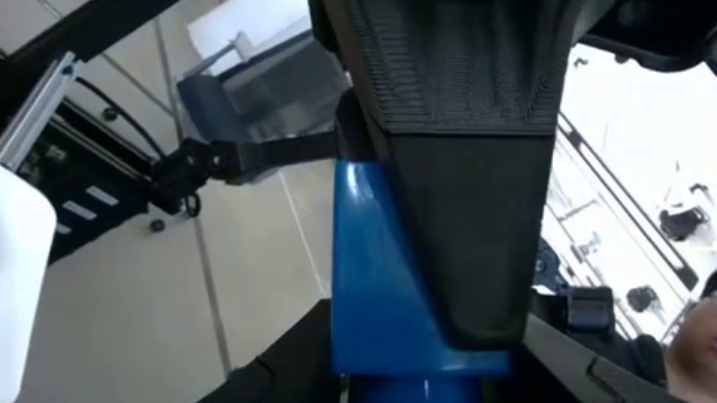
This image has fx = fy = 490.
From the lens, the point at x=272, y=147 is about 0.694 m away.
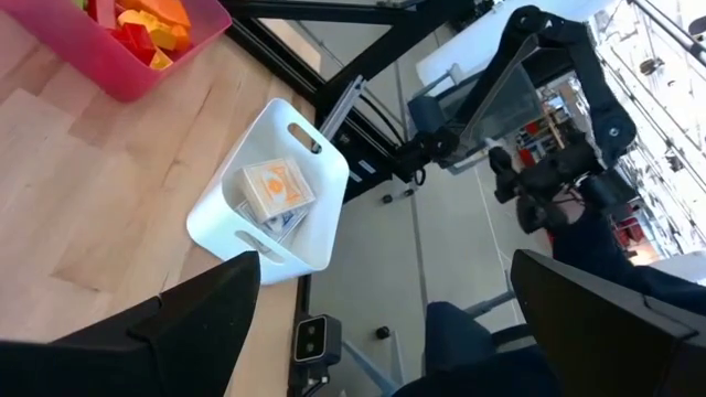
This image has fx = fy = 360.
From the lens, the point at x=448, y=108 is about 2.481 m away.
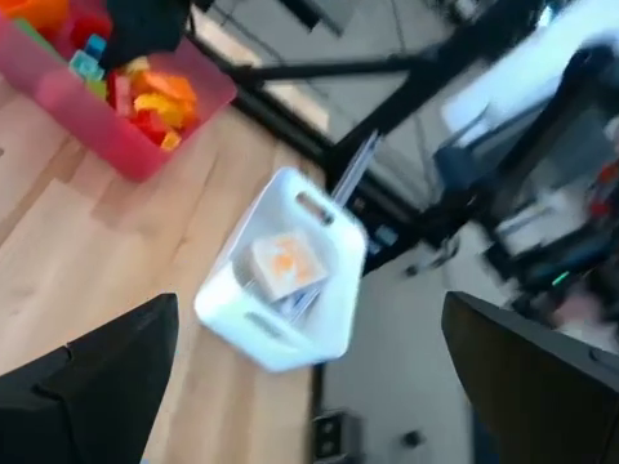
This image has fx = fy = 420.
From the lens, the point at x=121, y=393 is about 0.073 m away.
